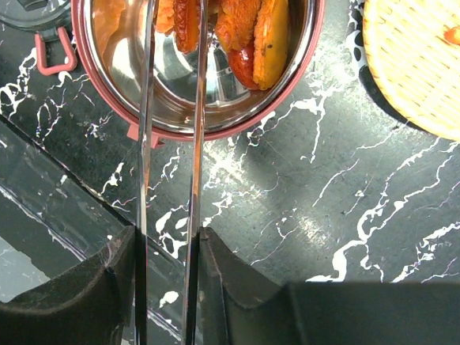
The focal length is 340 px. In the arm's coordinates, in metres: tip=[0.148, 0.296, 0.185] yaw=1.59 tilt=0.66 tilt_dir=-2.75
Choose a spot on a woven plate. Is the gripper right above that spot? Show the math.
Woven plate: at (424, 69)
Spot straight below the gripper: (225, 165)
Gap right in the picture ≈ 0.142 m
Gap up in the picture ≈ 0.077 m
Picture right, in the arm's axes = (cos(yaw), sin(yaw)) = (cos(1.59), sin(1.59)) = (-0.019, 1.000)
Picture up, in the arm's axes = (-sin(yaw), cos(yaw)) = (-1.000, -0.019)
Move = gap right × picture right + gap up × picture up = 0.142 × (-0.019, 1.000) + 0.077 × (-1.000, -0.019) = (-0.080, 0.141) m
New position = tip + move = (0.148, 0.296) + (-0.080, 0.141) = (0.068, 0.437) m
Length of the move = √((-0.080)² + 0.141²) = 0.162 m
Lined up (within 0.02 m)? 0.162 ≥ 0.02, so no
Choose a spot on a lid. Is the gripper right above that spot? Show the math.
Lid: at (27, 15)
Spot straight below the gripper: (225, 165)
Gap right in the picture ≈ -0.180 m
Gap up in the picture ≈ 0.132 m
Picture right, in the arm's axes = (cos(yaw), sin(yaw)) = (cos(1.59), sin(1.59)) = (-0.019, 1.000)
Picture up, in the arm's axes = (-sin(yaw), cos(yaw)) = (-1.000, -0.019)
Move = gap right × picture right + gap up × picture up = -0.180 × (-0.019, 1.000) + 0.132 × (-1.000, -0.019) = (-0.129, -0.183) m
New position = tip + move = (0.148, 0.296) + (-0.129, -0.183) = (0.019, 0.113) m
Length of the move = √((-0.129)² + (-0.183)²) = 0.224 m
Lined up (within 0.02 m)? 0.224 ≥ 0.02, so no
